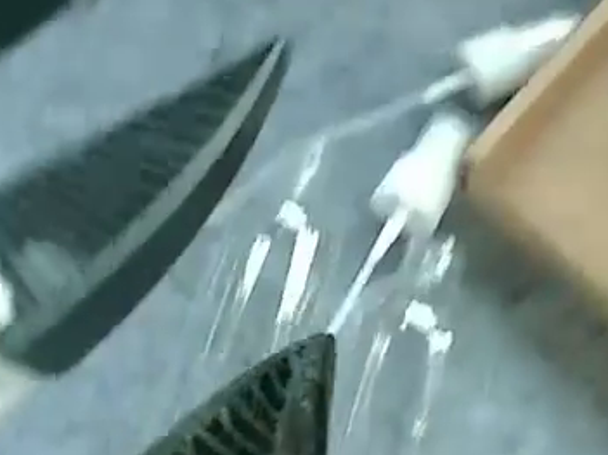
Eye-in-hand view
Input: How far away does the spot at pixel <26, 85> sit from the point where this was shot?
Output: 30.0 cm
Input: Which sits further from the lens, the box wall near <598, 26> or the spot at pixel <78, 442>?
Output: The spot at pixel <78, 442>
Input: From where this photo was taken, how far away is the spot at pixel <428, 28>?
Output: 28.1 cm
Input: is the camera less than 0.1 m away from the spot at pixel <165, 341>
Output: No
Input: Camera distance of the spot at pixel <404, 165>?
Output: 24.8 cm
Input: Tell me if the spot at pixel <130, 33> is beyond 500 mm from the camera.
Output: No
